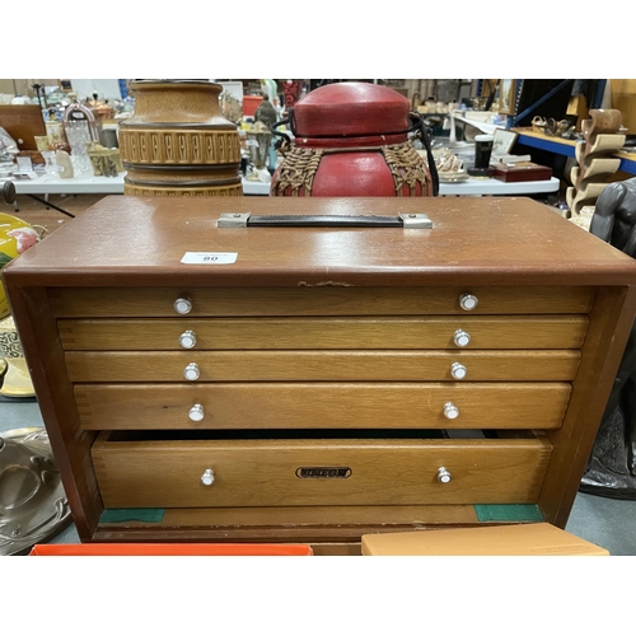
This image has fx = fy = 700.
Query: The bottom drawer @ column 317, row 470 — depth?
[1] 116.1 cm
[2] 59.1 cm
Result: 2
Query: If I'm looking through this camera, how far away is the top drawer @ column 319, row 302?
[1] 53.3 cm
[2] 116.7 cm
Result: 1
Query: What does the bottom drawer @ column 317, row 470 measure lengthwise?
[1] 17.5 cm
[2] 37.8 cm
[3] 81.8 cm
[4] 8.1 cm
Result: 2
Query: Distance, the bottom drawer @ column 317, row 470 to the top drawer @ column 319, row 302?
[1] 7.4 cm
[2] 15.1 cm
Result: 2
